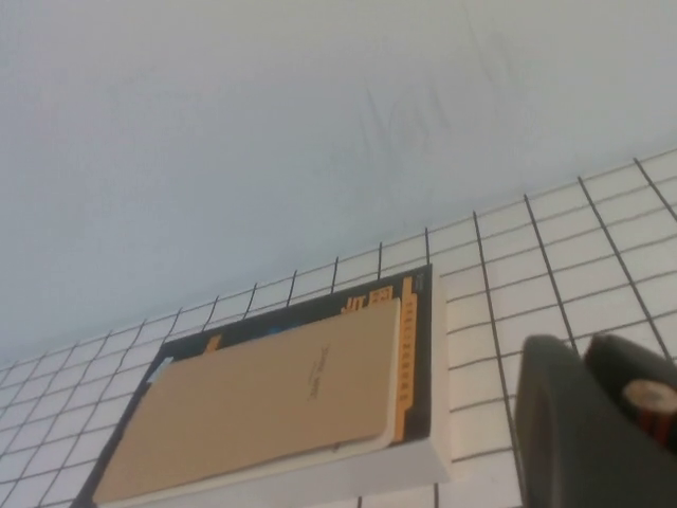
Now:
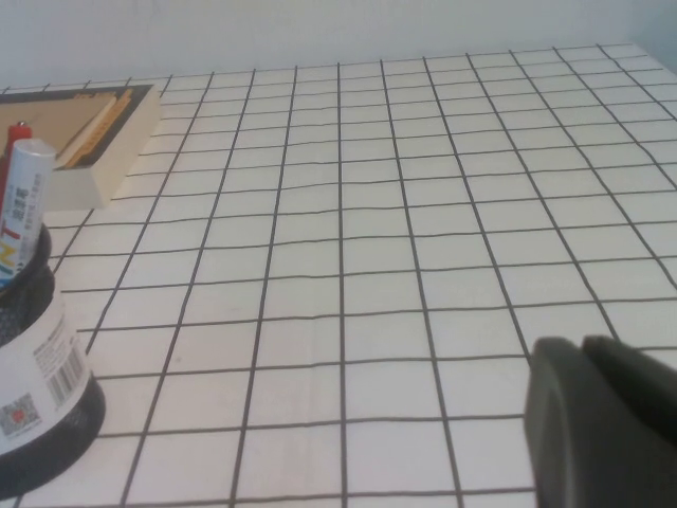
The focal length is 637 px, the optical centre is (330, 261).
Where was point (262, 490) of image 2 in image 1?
out of view
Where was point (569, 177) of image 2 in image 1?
out of view
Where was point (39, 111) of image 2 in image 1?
[322, 344]
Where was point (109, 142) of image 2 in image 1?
[427, 381]
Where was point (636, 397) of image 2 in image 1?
on the gripper
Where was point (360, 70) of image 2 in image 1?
[675, 164]
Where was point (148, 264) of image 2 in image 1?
out of view
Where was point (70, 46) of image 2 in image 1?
[310, 229]
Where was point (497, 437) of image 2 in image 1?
out of view
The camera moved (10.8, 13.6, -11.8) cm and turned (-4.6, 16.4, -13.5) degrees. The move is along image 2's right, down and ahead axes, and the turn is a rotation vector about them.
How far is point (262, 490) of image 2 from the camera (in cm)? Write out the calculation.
In image 1: out of view, so can't triangulate
Estimated depth ≈ 27.8 cm
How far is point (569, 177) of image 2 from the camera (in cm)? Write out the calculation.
In image 1: out of view, so can't triangulate
Estimated depth ≈ 47.9 cm
